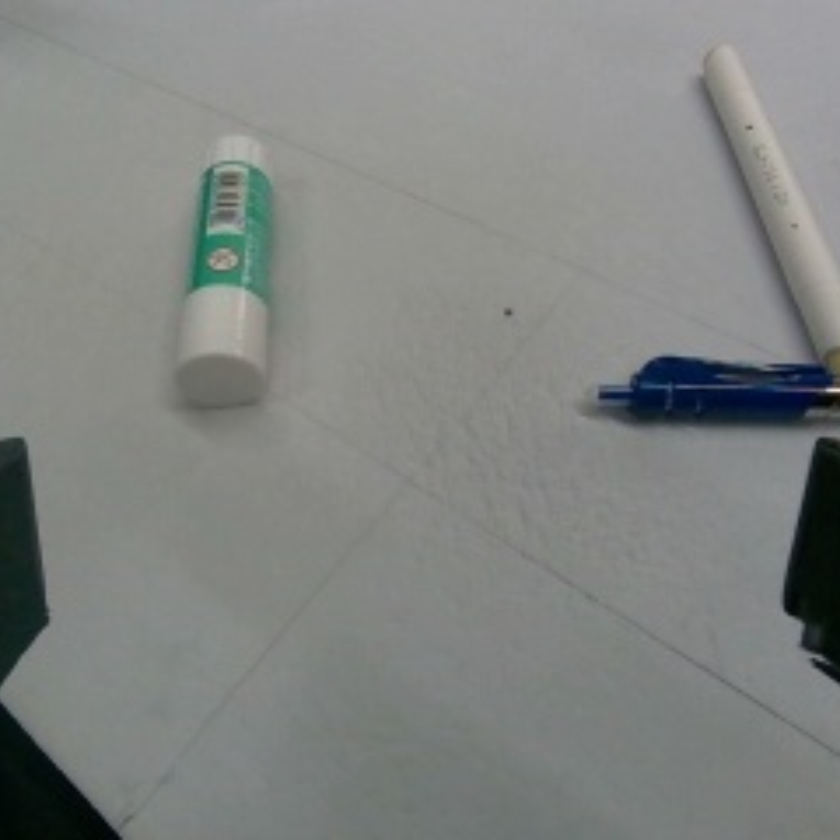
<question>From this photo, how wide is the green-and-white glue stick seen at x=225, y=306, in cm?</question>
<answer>2.2</answer>
